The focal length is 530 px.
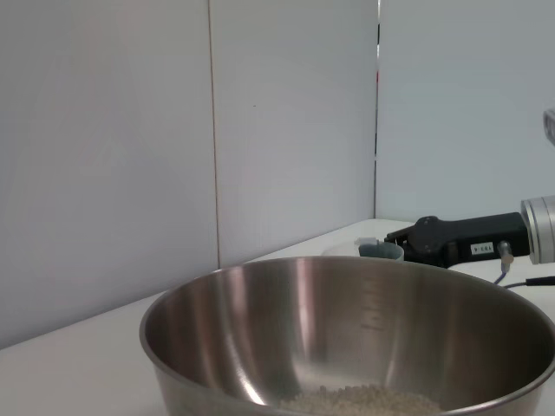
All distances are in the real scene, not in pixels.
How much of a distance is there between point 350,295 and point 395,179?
57.1 cm

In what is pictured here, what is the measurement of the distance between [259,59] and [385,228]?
1.194ft

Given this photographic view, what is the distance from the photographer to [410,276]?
0.38m

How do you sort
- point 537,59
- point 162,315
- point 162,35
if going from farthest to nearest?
point 537,59 > point 162,35 > point 162,315

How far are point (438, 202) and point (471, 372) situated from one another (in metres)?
0.59

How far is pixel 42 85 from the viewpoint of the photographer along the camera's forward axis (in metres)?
0.47

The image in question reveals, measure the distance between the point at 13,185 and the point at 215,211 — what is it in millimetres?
248

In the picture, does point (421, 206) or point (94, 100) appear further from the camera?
point (421, 206)

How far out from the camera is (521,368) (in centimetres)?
29.2

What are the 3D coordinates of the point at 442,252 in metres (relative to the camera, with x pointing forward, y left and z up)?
(0.481, -0.155, -0.038)

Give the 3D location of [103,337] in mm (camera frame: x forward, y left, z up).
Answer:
(489, 154, -117)

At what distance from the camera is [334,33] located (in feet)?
2.63

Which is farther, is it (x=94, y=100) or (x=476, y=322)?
(x=94, y=100)

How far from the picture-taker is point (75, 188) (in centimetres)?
50.7

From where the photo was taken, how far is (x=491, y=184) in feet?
2.71

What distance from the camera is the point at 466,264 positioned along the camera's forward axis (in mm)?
673

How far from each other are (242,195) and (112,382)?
0.33 meters

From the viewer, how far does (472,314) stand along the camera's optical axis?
34.4cm

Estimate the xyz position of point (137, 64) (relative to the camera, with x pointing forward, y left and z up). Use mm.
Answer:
(541, 136, 148)

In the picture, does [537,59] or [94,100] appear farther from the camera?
[537,59]

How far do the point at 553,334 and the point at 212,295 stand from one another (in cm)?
20.6

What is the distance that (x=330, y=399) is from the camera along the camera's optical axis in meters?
0.37

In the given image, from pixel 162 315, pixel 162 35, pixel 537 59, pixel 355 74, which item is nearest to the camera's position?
pixel 162 315
